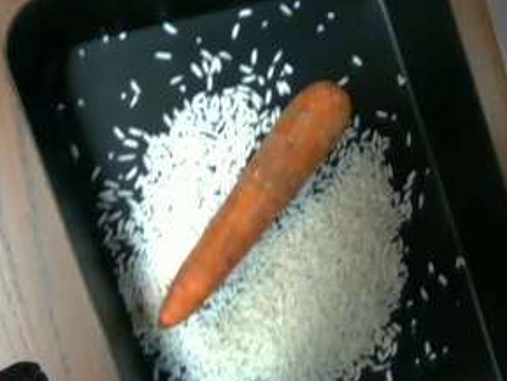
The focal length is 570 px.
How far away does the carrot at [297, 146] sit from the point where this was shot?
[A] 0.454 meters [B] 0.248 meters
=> [B] 0.248 meters
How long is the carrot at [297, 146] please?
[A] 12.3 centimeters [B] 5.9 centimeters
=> [A] 12.3 centimeters
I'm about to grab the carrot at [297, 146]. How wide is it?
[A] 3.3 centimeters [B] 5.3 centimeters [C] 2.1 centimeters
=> [C] 2.1 centimeters
